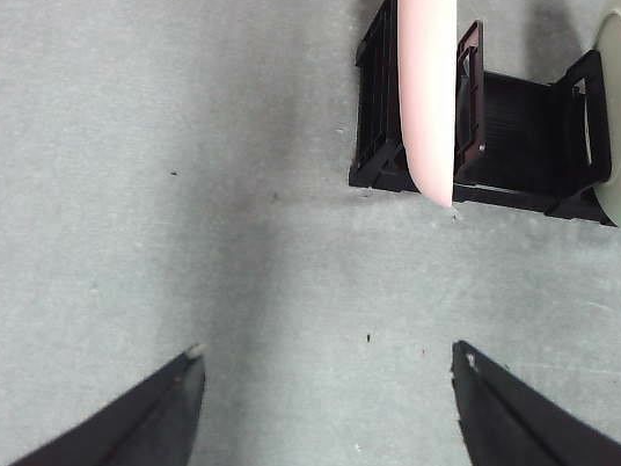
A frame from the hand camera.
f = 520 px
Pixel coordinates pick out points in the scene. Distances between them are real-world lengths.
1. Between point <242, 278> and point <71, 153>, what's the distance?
14.2 cm.
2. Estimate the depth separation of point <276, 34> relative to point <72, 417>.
10.1 cm.
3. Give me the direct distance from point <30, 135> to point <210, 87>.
12.5 cm.
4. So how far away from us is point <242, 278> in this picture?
36.4 cm.
